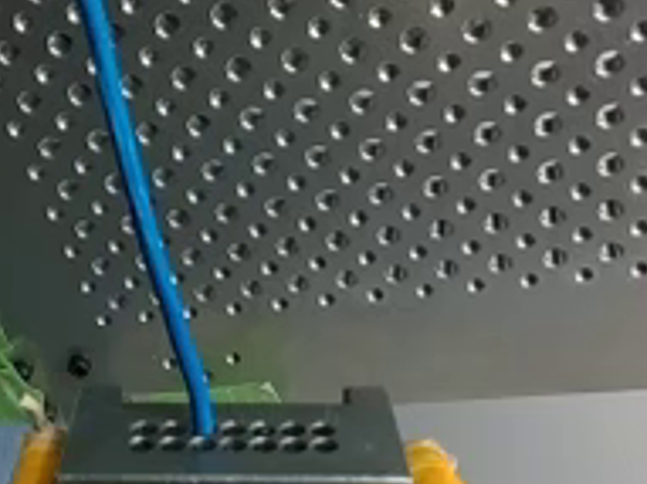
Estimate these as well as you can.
So how far away from us is pixel (591,221) in this picture? In millimetres, please.

388

Need depth of pixel (465,62) from the camera. In millimetres, please.

351

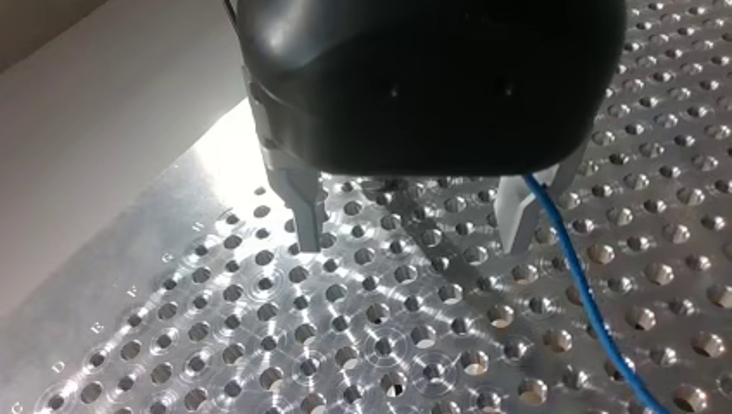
So how far away from us is pixel (232,126) in this picture? In millimetres, please.

293

Need depth of pixel (527,294) from the camera. In millimetres, please.

189

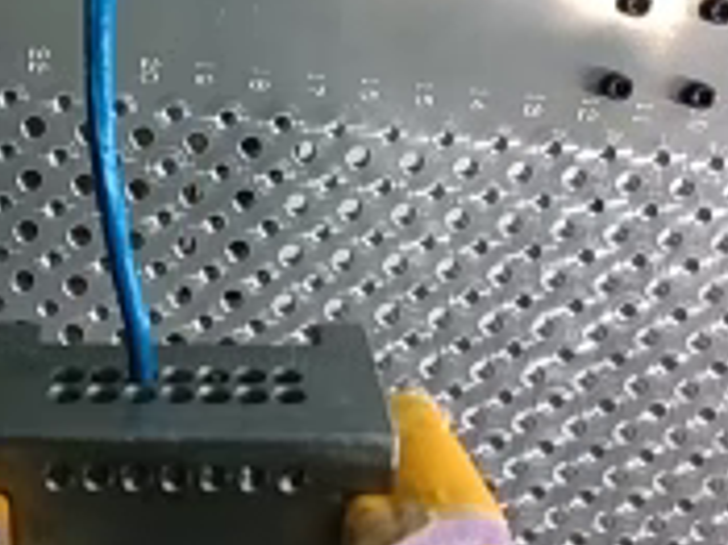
So how far away from us is pixel (551,251) in this picture? In millimetres, please.

487

Need depth of pixel (692,122) from the camera. In millimetres, please.

479

